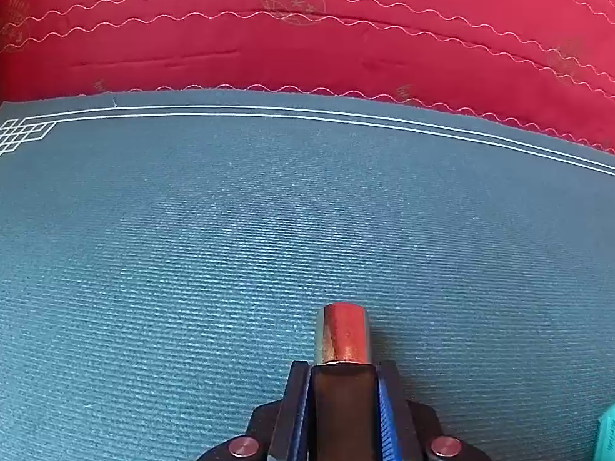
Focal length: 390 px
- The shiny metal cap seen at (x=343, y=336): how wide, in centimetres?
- 1.5 cm
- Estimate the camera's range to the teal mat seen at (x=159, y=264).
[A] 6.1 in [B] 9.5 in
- [A]
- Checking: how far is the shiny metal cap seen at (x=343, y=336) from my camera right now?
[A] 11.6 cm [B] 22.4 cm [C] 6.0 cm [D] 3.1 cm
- [A]
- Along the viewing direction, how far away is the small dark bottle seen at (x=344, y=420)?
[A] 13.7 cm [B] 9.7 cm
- [B]
